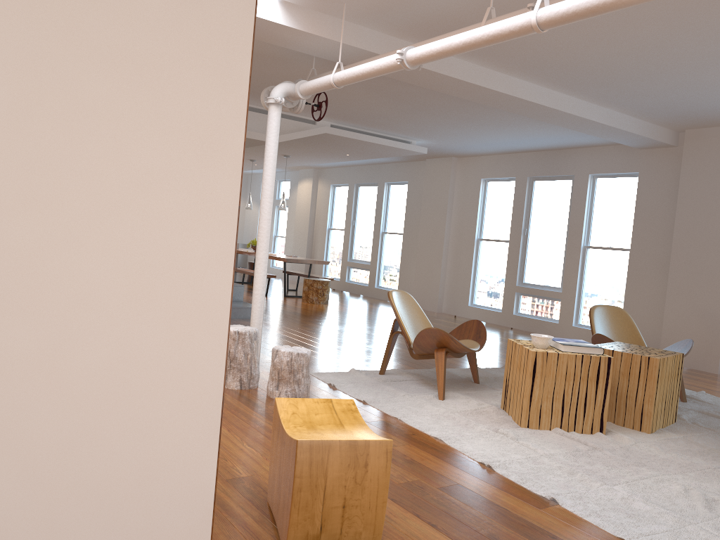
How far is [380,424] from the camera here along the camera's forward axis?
3857 millimetres

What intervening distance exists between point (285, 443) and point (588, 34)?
3.87 m

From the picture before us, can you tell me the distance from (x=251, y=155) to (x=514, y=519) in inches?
395

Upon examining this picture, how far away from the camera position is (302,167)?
1466cm

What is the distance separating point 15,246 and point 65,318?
0.54ft

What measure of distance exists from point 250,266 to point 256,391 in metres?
9.19

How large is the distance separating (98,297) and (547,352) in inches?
130

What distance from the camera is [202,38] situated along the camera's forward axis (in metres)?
1.31

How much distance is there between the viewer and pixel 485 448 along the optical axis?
3556 mm

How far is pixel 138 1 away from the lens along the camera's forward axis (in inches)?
48.6

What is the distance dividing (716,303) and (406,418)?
15.9ft

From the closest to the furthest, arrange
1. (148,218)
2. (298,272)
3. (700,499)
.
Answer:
1. (148,218)
2. (700,499)
3. (298,272)

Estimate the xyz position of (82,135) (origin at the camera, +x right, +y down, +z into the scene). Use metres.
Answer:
(-0.53, -0.26, 1.20)

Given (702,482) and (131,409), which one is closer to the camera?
(131,409)

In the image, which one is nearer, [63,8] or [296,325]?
[63,8]

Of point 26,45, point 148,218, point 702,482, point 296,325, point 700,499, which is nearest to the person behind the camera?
point 26,45

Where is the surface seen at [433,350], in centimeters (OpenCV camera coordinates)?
(57, 62, 482)

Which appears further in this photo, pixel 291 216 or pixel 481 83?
pixel 291 216

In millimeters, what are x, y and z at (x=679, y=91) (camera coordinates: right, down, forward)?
(3004, -1682, 5861)

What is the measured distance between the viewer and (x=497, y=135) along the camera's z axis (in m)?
8.41

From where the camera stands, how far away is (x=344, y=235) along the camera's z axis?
1364cm

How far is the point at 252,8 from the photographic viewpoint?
1369 mm

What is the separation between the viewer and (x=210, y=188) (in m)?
1.35
